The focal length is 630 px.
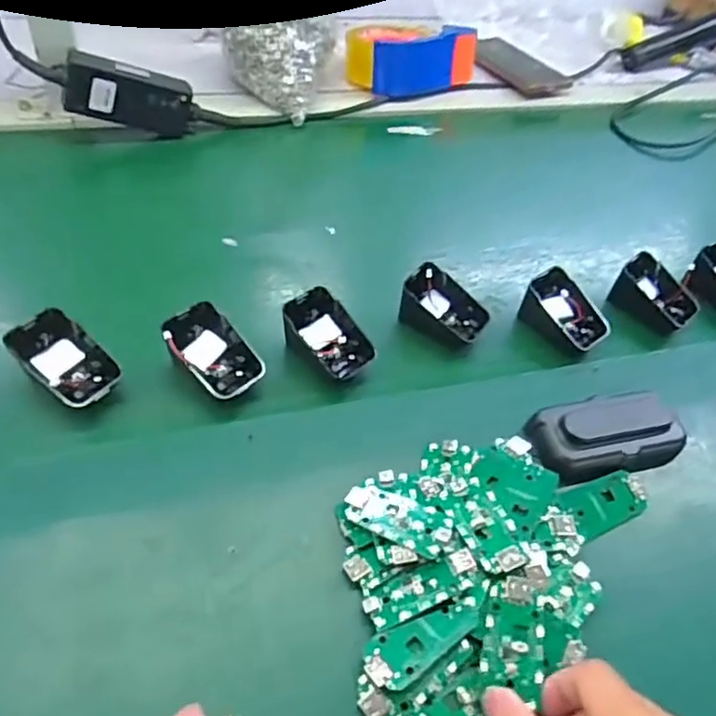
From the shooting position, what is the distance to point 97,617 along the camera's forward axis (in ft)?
1.107

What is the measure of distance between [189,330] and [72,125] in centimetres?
35.2

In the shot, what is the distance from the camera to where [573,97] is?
0.841 meters

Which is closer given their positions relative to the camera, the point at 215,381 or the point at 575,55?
the point at 215,381

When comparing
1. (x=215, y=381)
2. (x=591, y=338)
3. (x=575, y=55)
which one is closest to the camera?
(x=215, y=381)

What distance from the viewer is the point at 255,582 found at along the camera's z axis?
35.1 cm

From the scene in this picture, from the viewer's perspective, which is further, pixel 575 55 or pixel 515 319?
pixel 575 55

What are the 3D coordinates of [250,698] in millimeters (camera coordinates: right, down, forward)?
(-55, 173, 323)

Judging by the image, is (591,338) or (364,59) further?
(364,59)

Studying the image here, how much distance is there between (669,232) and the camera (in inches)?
26.38

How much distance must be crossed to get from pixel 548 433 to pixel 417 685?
184mm

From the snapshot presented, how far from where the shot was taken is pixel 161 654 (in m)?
0.331

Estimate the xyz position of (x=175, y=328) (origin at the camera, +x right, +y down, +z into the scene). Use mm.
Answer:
(-123, -20, 429)

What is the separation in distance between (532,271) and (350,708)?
397 millimetres

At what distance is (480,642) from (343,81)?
663mm

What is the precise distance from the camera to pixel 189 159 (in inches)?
27.57

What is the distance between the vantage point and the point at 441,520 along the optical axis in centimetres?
37.1

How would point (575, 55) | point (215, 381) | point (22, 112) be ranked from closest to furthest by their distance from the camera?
point (215, 381) < point (22, 112) < point (575, 55)

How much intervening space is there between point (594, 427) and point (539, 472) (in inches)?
2.10

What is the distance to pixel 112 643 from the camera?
331 millimetres

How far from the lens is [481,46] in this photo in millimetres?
943

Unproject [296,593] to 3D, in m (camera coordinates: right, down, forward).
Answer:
(-0.034, 0.130, 0.349)

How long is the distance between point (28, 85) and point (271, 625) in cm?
62.1
